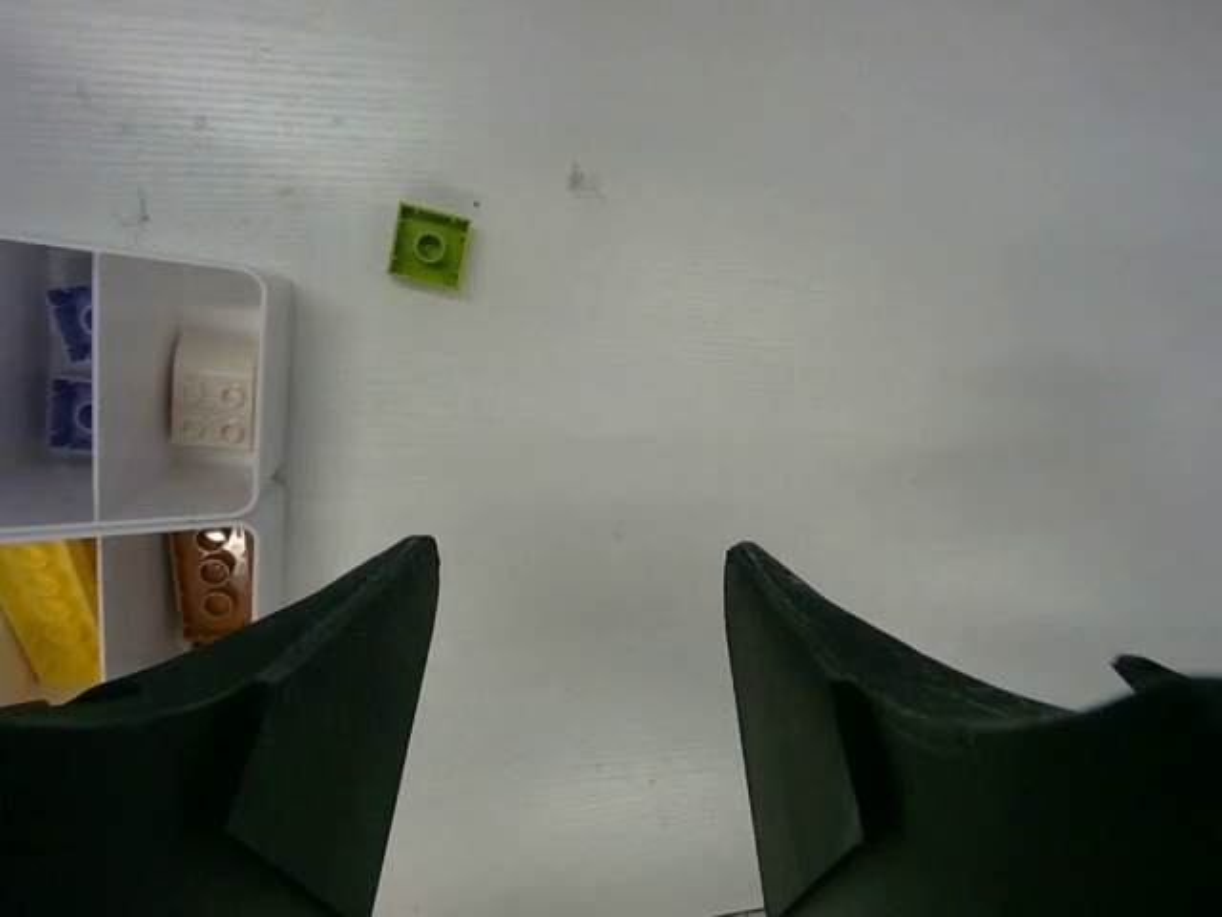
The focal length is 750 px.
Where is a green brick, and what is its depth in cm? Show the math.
Pixel: (430, 237)
Edges: (423, 282), (436, 211)
Size in pixels = √((436 − 423)² + (282 − 211)²) = 72 px
Actual size ≈ 3.1 cm
Distance = focal length × actual size / size in pixels = 750 × 3.1 / 72 = 32.3 cm
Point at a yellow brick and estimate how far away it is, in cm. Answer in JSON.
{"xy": [48, 583], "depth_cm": 28.4}
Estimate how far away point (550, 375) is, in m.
0.372
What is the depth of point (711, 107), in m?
0.360
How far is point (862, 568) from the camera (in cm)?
44.1
